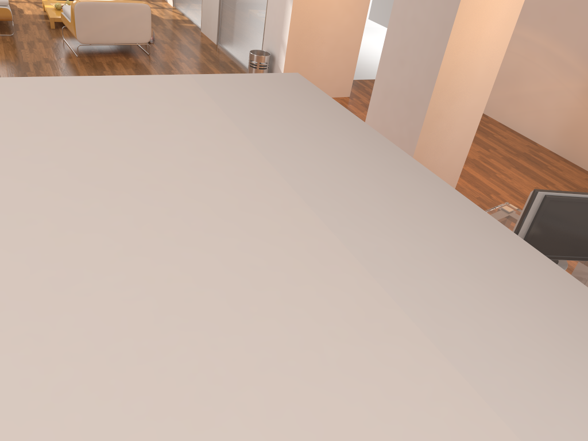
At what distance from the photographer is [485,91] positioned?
4.08 meters

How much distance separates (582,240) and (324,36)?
418 cm

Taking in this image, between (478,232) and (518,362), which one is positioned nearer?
(518,362)

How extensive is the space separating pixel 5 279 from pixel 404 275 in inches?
6.8

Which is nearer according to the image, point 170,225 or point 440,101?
point 170,225

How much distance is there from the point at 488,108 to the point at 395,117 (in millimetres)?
2977

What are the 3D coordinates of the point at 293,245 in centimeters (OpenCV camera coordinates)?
(0, 1, 25)

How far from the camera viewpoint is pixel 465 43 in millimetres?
3707

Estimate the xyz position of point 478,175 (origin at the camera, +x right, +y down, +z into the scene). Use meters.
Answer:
(1.84, -0.45, 5.08)

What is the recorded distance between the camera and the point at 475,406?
185mm

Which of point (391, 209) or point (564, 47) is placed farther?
point (564, 47)

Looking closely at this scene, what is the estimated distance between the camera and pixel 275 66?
598 cm

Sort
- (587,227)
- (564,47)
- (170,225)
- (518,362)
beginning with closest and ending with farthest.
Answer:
(518,362) < (170,225) < (587,227) < (564,47)

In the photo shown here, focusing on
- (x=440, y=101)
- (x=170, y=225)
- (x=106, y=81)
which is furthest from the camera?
(x=440, y=101)

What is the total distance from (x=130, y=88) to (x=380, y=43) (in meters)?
13.3

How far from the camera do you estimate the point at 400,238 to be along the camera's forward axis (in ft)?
0.89

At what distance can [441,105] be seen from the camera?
394 cm

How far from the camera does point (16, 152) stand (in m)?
0.29

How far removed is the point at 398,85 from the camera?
415 cm

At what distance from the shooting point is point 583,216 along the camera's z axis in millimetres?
2348

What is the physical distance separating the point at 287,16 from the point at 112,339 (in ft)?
19.1

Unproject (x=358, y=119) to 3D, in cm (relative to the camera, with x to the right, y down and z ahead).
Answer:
(5, -8, 41)

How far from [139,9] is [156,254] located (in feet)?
22.4
